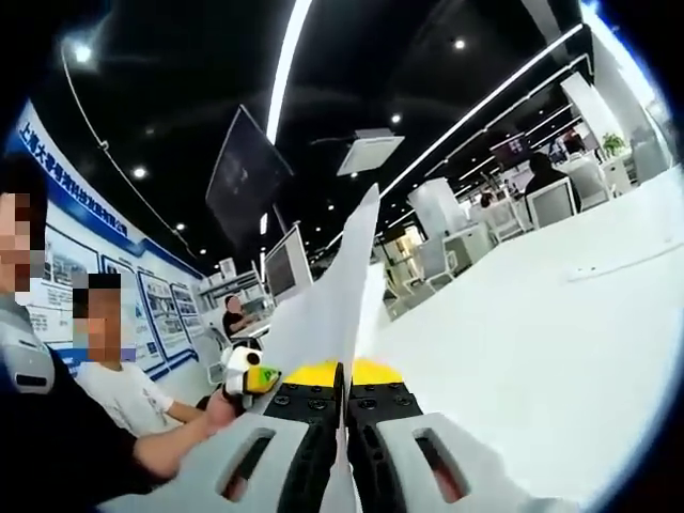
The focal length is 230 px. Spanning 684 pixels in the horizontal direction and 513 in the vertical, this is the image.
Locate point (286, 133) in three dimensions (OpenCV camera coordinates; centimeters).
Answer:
(-72.9, -166.3, 256.2)

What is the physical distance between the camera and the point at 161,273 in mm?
2543

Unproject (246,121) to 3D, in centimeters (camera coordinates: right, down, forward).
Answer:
(-32.4, -46.7, 60.5)

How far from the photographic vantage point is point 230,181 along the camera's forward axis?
0.795m

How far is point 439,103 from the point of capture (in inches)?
109.86

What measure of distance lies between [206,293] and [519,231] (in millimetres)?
6029

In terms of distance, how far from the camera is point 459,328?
362 mm

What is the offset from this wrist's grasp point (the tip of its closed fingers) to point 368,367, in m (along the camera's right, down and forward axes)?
(0.002, 0.001, -0.020)

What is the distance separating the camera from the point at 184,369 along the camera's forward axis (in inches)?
79.61

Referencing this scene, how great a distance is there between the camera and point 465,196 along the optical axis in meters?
5.949

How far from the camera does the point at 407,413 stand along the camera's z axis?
0.229 feet

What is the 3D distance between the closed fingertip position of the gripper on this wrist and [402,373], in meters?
0.234

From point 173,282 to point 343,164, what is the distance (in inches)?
132.86

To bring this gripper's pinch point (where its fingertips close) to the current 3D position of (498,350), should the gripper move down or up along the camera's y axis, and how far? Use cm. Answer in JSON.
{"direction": "down", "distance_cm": 6.5}

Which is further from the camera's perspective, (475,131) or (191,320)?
(475,131)

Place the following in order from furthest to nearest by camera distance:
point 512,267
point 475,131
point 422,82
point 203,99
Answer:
1. point 475,131
2. point 422,82
3. point 203,99
4. point 512,267

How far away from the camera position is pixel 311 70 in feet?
5.572

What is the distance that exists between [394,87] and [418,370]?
3.223 m

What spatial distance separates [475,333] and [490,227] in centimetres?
343.6

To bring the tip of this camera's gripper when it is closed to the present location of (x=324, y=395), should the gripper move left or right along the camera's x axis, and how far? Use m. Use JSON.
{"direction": "left", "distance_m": 0.019}

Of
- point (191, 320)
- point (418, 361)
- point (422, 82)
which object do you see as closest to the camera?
point (418, 361)

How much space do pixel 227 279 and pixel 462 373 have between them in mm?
4941

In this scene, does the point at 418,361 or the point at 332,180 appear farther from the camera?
the point at 332,180

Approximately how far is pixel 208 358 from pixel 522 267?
13.452 ft

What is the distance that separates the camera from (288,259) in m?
0.784

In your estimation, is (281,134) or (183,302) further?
(183,302)

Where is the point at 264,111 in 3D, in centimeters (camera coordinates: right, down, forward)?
(-88.4, -167.8, 204.1)
